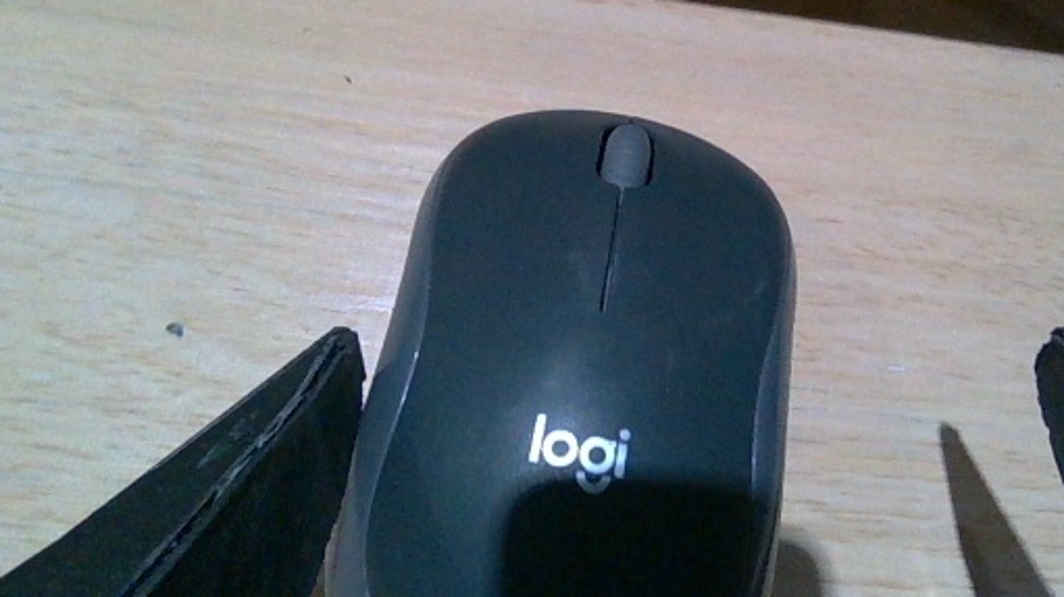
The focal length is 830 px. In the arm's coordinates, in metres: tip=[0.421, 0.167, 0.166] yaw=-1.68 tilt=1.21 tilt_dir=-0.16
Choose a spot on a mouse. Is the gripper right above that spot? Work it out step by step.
Mouse: at (584, 417)
Where the gripper would land: (690, 362)
Gap right in the image ≈ -0.013 m
Gap up in the image ≈ -0.009 m
Image right, in the arm's axes = (cos(yaw), sin(yaw)) = (cos(-1.68), sin(-1.68)) = (-0.109, -0.994)
Image up, in the arm's axes = (-sin(yaw), cos(yaw)) = (0.994, -0.109)
Move = gap right × image right + gap up × image up = -0.013 × (-0.109, -0.994) + (-0.009) × (0.994, -0.109) = (-0.008, 0.014) m
Goal = tip + move = (0.421, 0.167) + (-0.008, 0.014) = (0.413, 0.181) m
Length of the move = √((-0.008)² + 0.014²) = 0.016 m
Lined up (within 0.02 m)? 0.016 < 0.02, so yes
